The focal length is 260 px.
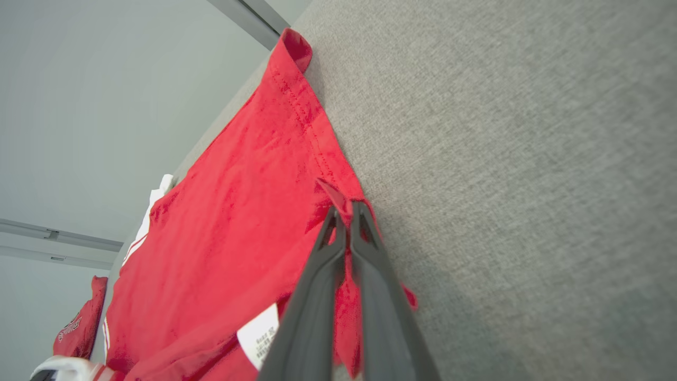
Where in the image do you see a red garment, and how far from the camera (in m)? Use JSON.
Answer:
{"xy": [79, 330], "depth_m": 0.454}

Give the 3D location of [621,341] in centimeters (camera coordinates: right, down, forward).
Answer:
(7.4, 4.0, 6.4)

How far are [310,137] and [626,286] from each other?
15.0cm

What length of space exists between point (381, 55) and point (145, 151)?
81.3cm

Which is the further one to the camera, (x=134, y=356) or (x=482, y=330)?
(x=134, y=356)

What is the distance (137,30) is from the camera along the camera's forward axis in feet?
1.666

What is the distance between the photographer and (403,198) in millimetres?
116

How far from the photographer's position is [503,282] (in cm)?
8.4

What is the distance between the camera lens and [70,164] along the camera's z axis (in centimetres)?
70.1

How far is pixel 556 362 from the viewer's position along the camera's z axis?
71 mm

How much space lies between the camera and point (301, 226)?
14.4 centimetres

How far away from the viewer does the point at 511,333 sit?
79 millimetres

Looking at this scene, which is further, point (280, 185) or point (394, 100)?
point (280, 185)

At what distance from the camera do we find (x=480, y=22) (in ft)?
0.390

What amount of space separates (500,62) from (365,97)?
0.069 metres

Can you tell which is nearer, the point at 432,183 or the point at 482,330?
the point at 482,330

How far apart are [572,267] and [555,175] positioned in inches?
1.13

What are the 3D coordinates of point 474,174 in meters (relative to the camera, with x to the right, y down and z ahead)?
(0.052, -0.006, 0.099)
